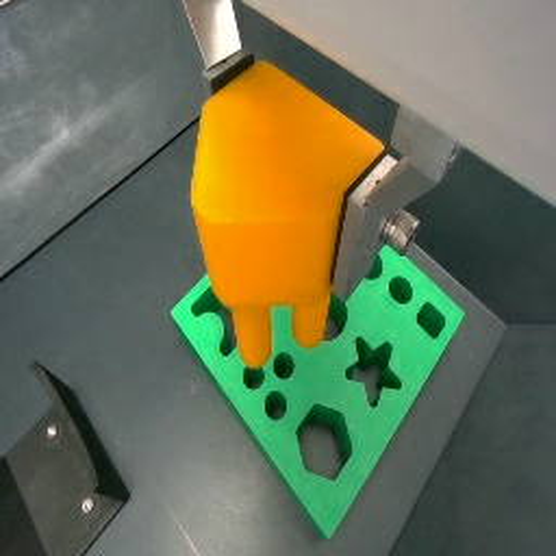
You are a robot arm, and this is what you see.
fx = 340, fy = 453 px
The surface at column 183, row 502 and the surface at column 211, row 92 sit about 12 inches from each other.
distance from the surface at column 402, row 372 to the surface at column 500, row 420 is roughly 4 inches
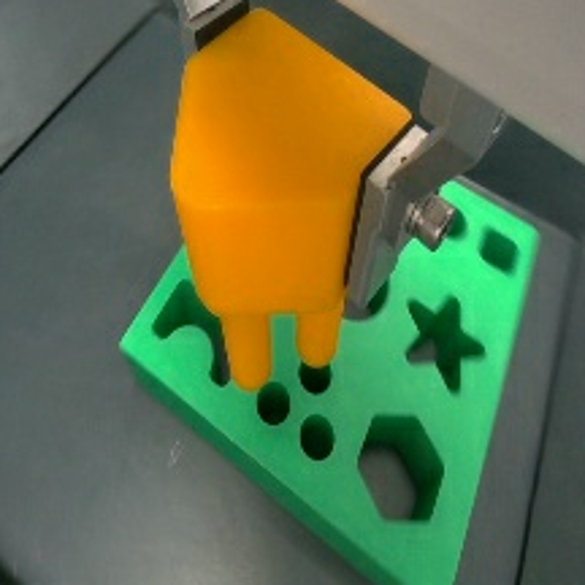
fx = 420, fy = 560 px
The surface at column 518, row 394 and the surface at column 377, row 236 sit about 11 inches from each other.
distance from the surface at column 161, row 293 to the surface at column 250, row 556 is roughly 6 inches
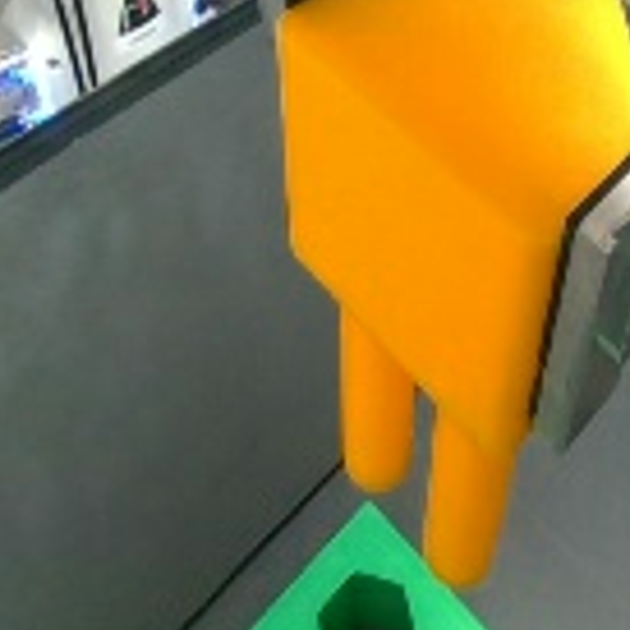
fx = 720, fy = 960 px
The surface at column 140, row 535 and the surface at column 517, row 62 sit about 13 inches from each other.
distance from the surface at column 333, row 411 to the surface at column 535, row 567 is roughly 6 inches
